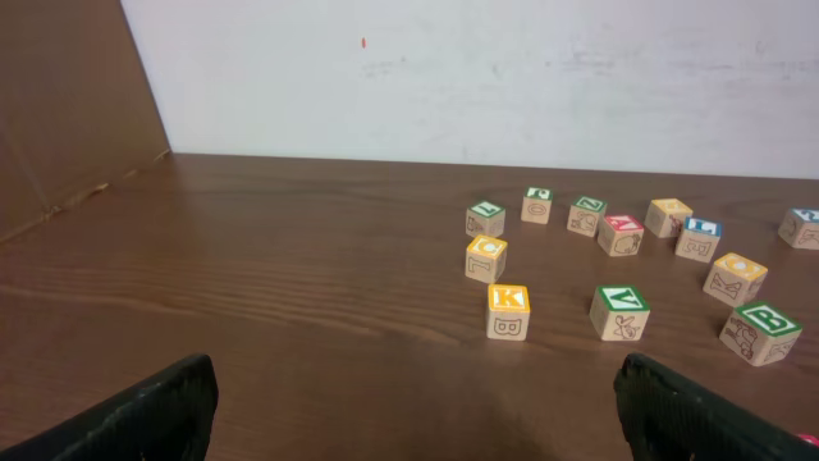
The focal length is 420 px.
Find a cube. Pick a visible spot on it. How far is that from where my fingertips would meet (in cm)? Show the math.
Where the fingertips would meet: pixel (409, 378), depth ≈ 9.5 cm
Cube: pixel (760, 332), depth ≈ 28.4 cm
Ahead = object depth − fingertip depth = 28.4 − 9.5 = 18.9 cm
Right of the fingertips ≈ 24.1 cm
Down from the fingertips ≈ 3.6 cm
Total distance = √(ahead² + right² + down²) = √(18.9² + 24.1² + 3.6²) = 30.8 cm
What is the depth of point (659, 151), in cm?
56.8
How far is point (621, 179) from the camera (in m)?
0.563
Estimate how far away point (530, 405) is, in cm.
27.3
